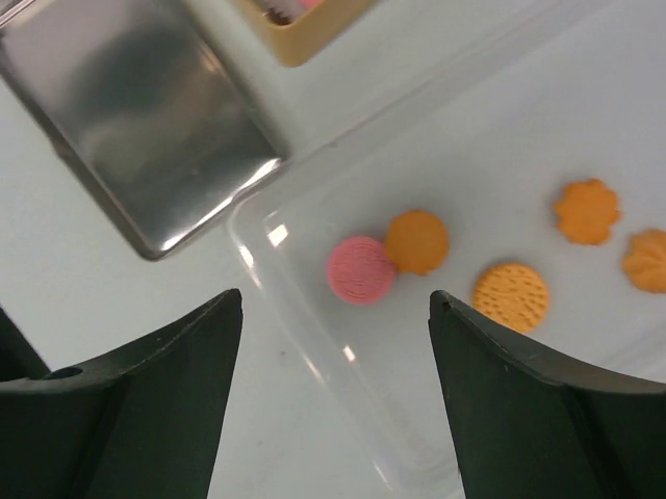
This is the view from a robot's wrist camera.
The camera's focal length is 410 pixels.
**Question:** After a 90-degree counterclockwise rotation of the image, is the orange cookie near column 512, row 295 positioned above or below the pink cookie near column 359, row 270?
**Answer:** above

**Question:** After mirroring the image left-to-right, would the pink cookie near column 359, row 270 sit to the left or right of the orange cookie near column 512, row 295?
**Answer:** right

